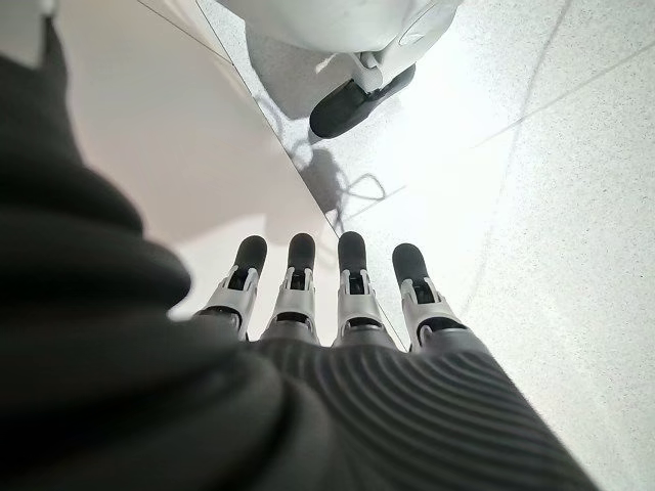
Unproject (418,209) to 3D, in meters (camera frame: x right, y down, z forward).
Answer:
(0.204, -0.070, 0.527)

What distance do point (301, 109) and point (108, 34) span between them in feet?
1.225

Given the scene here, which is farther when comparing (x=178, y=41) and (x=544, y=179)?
(x=544, y=179)

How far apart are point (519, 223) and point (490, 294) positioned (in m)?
0.126

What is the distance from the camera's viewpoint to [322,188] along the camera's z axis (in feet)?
1.850

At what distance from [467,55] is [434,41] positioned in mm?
87

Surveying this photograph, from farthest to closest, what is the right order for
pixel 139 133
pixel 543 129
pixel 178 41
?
1. pixel 543 129
2. pixel 178 41
3. pixel 139 133

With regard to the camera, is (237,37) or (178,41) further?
(237,37)

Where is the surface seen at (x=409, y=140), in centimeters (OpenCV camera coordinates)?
(18.3, -18.2, 50.8)

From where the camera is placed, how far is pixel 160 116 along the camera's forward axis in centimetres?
21.5

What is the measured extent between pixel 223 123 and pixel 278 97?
27.9 centimetres

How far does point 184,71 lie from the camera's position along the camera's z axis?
0.290 m

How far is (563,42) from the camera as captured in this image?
1.397 ft

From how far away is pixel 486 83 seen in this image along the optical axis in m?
0.463

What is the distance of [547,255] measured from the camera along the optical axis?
489 millimetres

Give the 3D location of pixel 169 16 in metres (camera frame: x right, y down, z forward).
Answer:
(-0.142, -0.253, 0.329)

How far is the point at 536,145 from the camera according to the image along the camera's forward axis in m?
0.463

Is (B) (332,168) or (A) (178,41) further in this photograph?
(B) (332,168)

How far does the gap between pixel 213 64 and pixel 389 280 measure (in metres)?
0.438

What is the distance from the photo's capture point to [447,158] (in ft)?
1.638

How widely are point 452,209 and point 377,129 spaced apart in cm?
18.6

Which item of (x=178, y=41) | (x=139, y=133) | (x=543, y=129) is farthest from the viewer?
(x=543, y=129)

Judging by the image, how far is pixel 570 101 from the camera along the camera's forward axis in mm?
439
